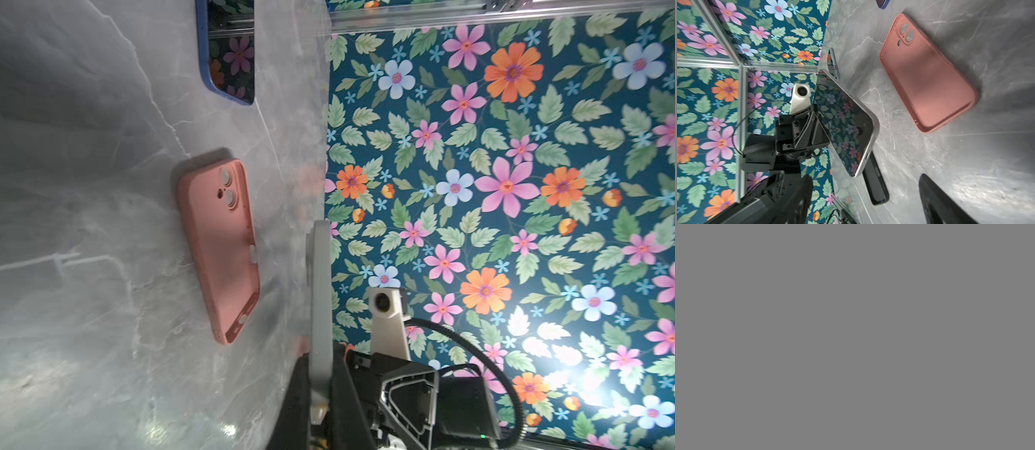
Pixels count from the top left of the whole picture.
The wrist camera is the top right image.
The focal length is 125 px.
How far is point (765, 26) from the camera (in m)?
0.538
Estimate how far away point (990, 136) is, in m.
0.110
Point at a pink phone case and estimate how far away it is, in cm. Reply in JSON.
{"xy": [927, 77], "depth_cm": 15.6}
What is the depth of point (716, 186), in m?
0.548
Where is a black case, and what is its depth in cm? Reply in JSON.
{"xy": [874, 180], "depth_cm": 28.8}
